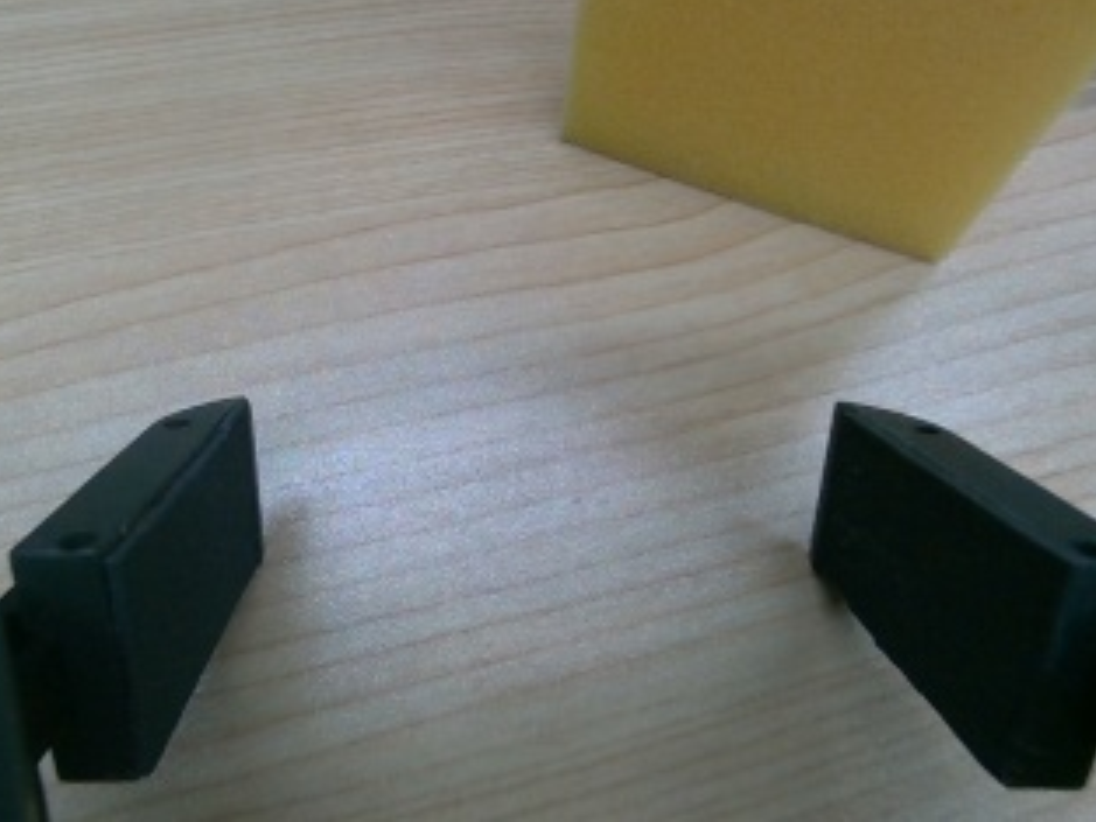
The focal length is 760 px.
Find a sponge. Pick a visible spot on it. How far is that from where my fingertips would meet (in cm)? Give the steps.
Where the fingertips would meet: at (530, 453), depth: about 11.4 cm
Sponge: at (849, 103), depth: about 11.1 cm
Forward = object depth - fingertip depth = 11.1 - 11.4 = -0.3 cm
Right of the fingertips: about 4.7 cm
Down from the fingertips: about -5.2 cm
Straight-line distance = sqrt(forward^2 + right^2 + down^2) = sqrt((-0.3)^2 + 4.7^2 + (-5.2)^2) = 7.0 cm
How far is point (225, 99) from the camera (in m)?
0.147
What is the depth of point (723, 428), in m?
0.113
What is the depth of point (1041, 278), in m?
0.127
